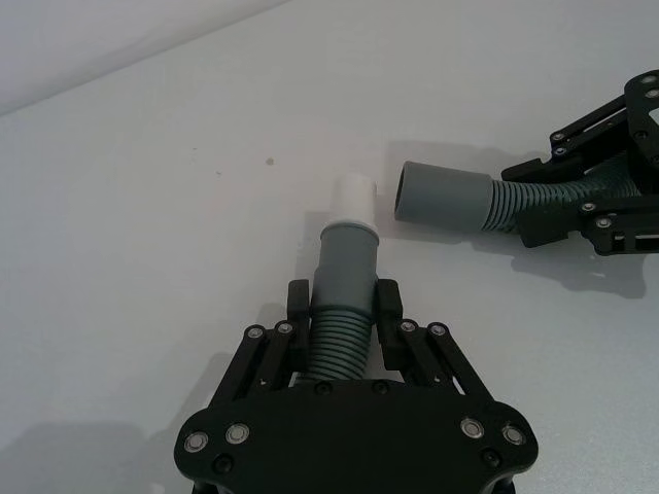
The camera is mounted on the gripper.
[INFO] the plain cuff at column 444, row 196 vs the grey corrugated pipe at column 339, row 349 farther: the plain cuff
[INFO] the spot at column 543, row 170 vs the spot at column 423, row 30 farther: the spot at column 423, row 30
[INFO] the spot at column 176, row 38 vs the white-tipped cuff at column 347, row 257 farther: the spot at column 176, row 38
